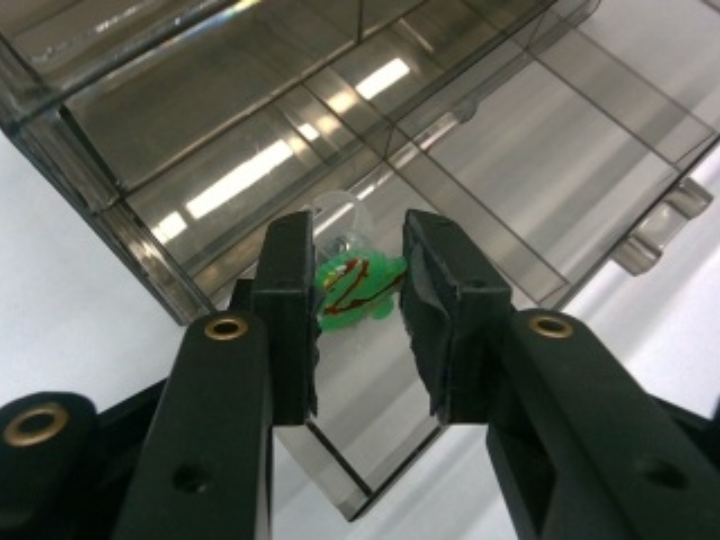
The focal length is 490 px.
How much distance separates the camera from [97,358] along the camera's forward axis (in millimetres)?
162

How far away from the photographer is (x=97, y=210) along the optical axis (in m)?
0.099

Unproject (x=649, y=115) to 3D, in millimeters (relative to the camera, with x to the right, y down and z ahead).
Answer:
(123, -66, 217)

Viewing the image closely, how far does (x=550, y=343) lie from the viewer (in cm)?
7.4

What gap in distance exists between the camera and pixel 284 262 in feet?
0.288

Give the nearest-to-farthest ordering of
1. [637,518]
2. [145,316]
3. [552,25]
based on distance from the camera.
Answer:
[637,518] → [145,316] → [552,25]

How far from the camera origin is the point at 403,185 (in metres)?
0.197

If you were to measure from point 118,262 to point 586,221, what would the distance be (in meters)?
0.179

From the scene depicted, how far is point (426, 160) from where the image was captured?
203 mm

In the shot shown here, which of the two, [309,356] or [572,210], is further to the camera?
[572,210]

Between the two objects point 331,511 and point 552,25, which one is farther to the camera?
point 552,25

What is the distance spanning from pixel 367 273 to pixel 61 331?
0.132m

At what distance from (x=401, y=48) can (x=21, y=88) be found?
0.608 feet

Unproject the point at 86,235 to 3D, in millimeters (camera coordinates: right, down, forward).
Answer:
(-106, -13, 181)

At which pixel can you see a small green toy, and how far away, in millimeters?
[358,295], 91 millimeters

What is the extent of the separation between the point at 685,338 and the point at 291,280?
15.7 centimetres

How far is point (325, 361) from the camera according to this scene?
0.166m

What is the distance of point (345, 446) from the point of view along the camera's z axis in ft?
0.509
